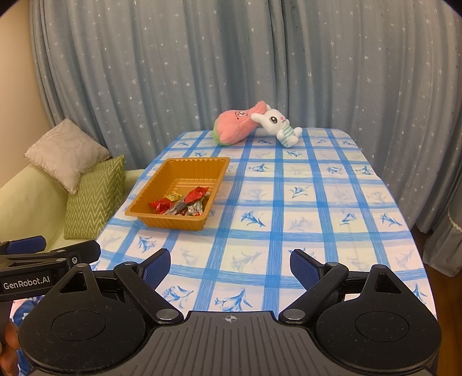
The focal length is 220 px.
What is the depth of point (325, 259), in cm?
38.6
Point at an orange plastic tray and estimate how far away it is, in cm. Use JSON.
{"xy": [180, 175], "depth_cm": 67.5}
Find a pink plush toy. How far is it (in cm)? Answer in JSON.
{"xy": [233, 125], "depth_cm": 76.3}
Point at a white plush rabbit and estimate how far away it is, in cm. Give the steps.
Pixel: (271, 120)
Opposite edges: (263, 113), (297, 141)
Apparent size = sqrt((297 - 263)^2 + (141 - 113)^2) = 44 px
Physical size ≈ 15.5 cm
Depth = focal length * physical size / apparent size = 220 * 15.5 / 44 = 77.5 cm
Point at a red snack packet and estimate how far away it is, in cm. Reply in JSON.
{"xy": [196, 193], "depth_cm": 52.9}
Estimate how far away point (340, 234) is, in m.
0.429
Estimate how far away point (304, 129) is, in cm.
91.2
